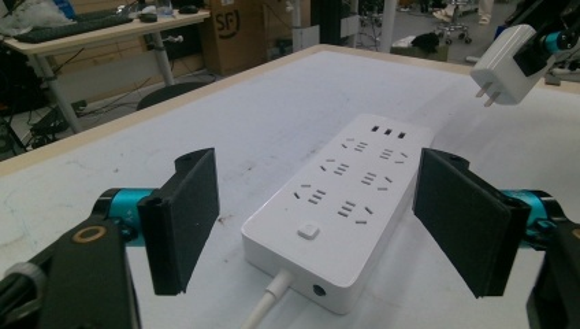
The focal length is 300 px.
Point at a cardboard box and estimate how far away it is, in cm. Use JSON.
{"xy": [233, 32], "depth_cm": 253.5}
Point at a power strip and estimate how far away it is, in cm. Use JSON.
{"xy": [316, 233], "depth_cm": 20.0}
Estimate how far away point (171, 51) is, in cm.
246.3
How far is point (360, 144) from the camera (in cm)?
29.0
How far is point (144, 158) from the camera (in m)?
0.344
